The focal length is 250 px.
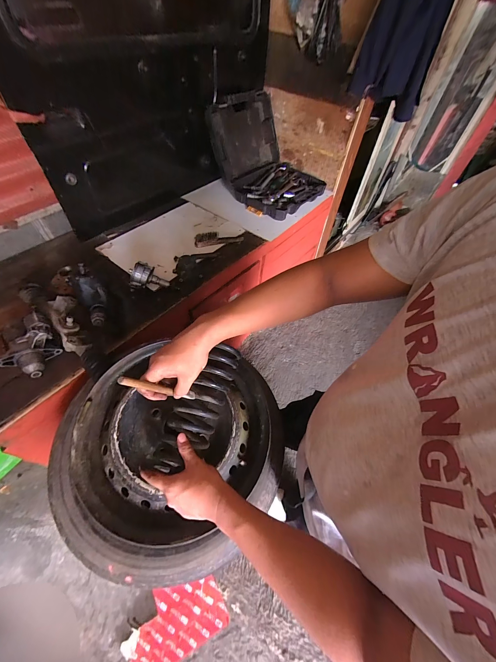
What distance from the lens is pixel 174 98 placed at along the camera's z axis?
1.020m

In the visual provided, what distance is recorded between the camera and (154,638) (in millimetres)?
900

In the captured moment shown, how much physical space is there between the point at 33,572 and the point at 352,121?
2.340m

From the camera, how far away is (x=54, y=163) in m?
0.811

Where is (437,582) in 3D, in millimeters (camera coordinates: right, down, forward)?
(131, 174, 173)

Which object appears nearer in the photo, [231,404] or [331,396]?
[331,396]

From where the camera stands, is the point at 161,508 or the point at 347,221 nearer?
the point at 161,508

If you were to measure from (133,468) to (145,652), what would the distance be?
3.313 feet

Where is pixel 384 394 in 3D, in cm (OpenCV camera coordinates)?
(14.4, 6.7, 26.4)

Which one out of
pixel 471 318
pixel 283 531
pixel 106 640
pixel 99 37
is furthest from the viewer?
pixel 106 640

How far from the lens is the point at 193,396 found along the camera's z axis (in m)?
0.453

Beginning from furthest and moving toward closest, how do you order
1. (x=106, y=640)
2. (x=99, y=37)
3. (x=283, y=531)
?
1. (x=106, y=640)
2. (x=99, y=37)
3. (x=283, y=531)

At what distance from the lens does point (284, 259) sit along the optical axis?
53.97 inches

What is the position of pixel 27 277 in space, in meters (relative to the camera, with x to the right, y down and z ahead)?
(-0.793, -0.193, 0.898)

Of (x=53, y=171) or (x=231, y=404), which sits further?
(x=53, y=171)

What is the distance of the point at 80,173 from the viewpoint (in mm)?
896

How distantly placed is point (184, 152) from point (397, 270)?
1269 millimetres

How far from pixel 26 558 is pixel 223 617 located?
0.827m

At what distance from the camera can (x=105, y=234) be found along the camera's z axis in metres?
1.046

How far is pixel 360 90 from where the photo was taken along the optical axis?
3.300 ft

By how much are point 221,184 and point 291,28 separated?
0.669 meters

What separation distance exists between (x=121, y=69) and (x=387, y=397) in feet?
4.228

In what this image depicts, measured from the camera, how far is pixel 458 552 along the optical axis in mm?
159
